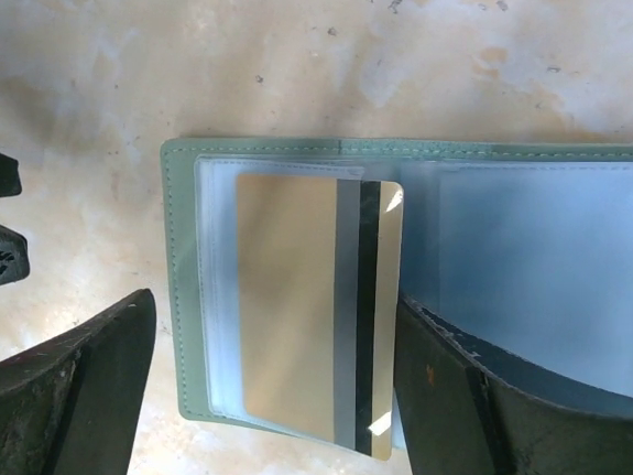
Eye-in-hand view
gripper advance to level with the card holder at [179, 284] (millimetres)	15
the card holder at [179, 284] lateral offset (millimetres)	32 to the left
